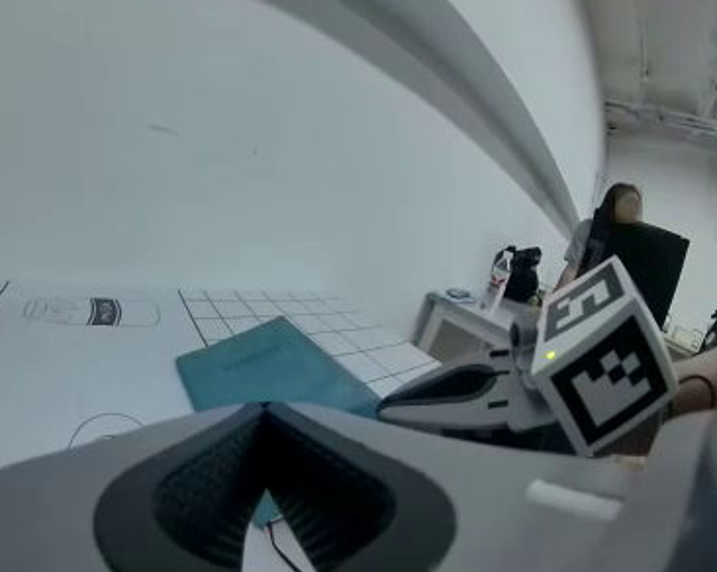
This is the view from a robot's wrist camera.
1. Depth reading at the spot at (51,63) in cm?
around 20.0 cm
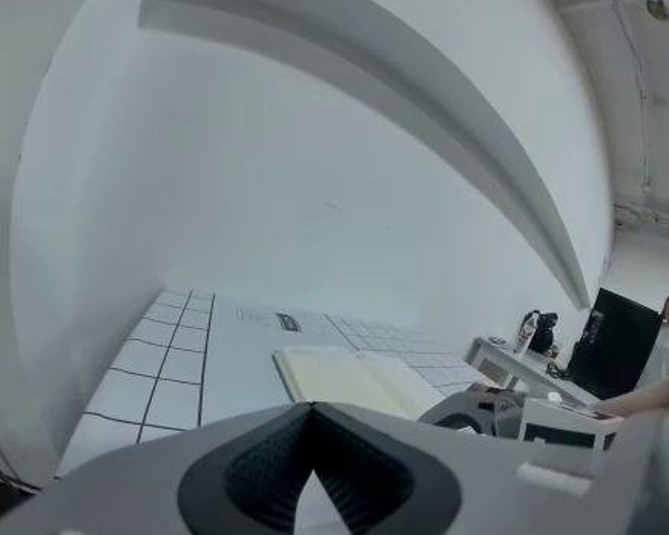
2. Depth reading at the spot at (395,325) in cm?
around 76.4 cm
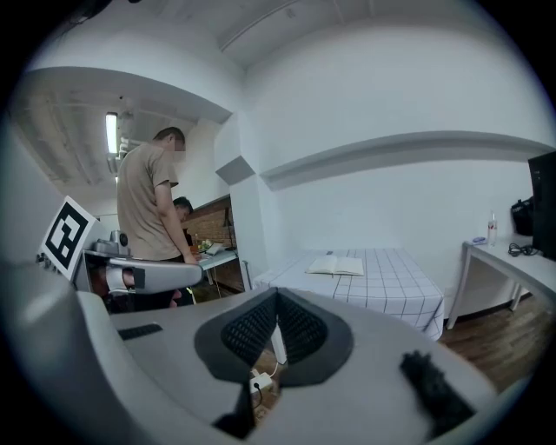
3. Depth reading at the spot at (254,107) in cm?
around 107.5 cm
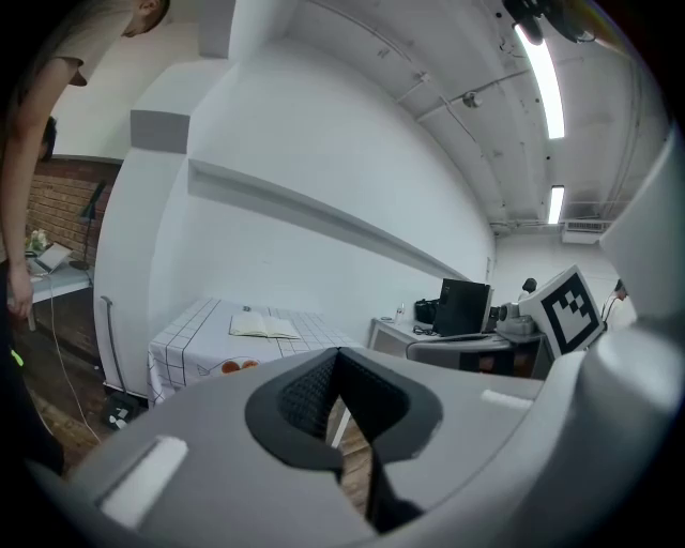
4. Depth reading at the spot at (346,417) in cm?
around 65.0 cm
